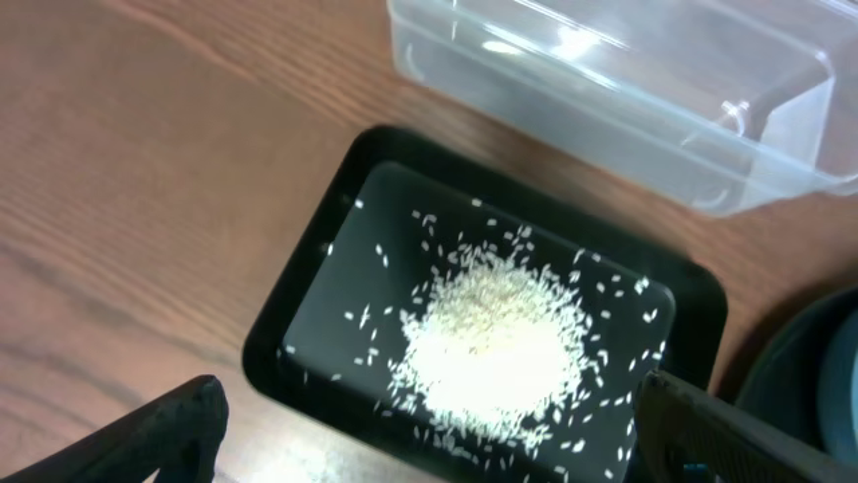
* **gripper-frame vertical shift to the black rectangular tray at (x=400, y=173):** Down by 1.0 in.
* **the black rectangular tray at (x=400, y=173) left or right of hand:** Left.
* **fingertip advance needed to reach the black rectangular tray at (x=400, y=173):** 9.5 in.
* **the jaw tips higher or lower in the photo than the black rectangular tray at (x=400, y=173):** Lower.
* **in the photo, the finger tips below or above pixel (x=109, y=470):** Above.
